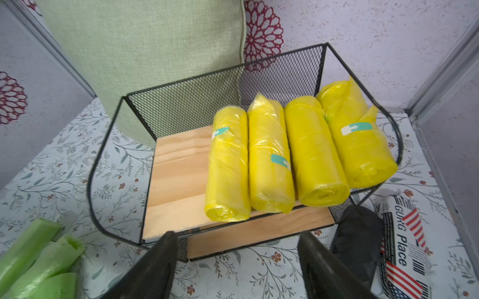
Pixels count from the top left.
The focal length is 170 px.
How wide must the gripper open to fit around the yellow roll @ 227,197? No need to be exact. -> 4 cm
What's the overall length of the yellow roll @ 227,197? No need to be exact. -> 14 cm
Range to the teal sticker @ 355,127? No need to be exact. -> 18 cm
